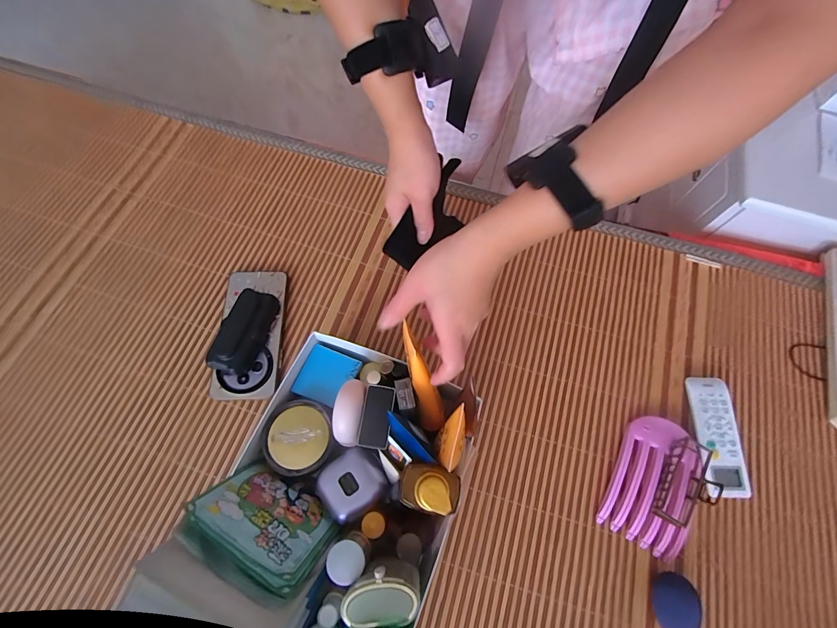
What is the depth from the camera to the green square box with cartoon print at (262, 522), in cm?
33.3
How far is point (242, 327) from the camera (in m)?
0.442
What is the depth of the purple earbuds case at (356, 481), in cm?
36.1
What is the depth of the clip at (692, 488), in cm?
39.0
